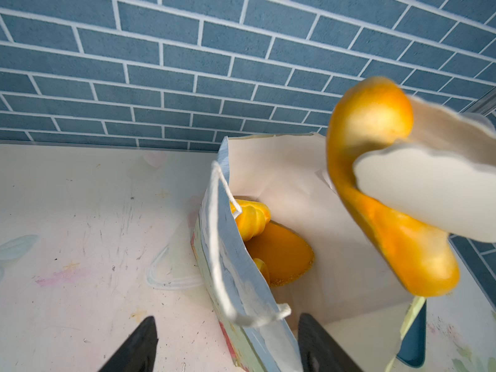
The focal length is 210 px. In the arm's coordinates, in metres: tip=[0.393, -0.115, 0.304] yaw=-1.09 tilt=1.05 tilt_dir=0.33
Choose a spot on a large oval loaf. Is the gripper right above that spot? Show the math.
Large oval loaf: at (278, 257)
Spot straight below the gripper: (178, 339)
Offset right in the image ≈ 0.119 m
Offset up in the image ≈ 0.088 m
Image right, in the arm's axes = (cos(yaw), sin(yaw)) = (cos(-1.09), sin(-1.09)) = (0.462, -0.887)
Image up, in the arm's axes = (-sin(yaw), cos(yaw)) = (0.887, 0.462)
Move = offset right × image right + offset up × image up = 0.119 × (0.462, -0.887) + 0.088 × (0.887, 0.462) = (0.133, -0.065) m
New position = tip + move = (0.393, -0.115) + (0.133, -0.065) = (0.526, -0.180) m
Distance to move = √(0.133² + (-0.065)²) = 0.148 m
Lined up (within 0.02 m)? 0.148 ≥ 0.02, so no
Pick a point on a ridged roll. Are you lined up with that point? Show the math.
Ridged roll: at (250, 219)
Spot straight below the gripper: (178, 339)
Offset right in the image ≈ 0.070 m
Offset up in the image ≈ 0.125 m
Image right, in the arm's axes = (cos(yaw), sin(yaw)) = (cos(-1.09), sin(-1.09)) = (0.462, -0.887)
Image up, in the arm's axes = (-sin(yaw), cos(yaw)) = (0.887, 0.462)
Move = offset right × image right + offset up × image up = 0.070 × (0.462, -0.887) + 0.125 × (0.887, 0.462) = (0.143, -0.004) m
New position = tip + move = (0.393, -0.115) + (0.143, -0.004) = (0.536, -0.119) m
Distance to move = √(0.143² + (-0.004)²) = 0.143 m
Lined up (within 0.02 m)? 0.143 ≥ 0.02, so no
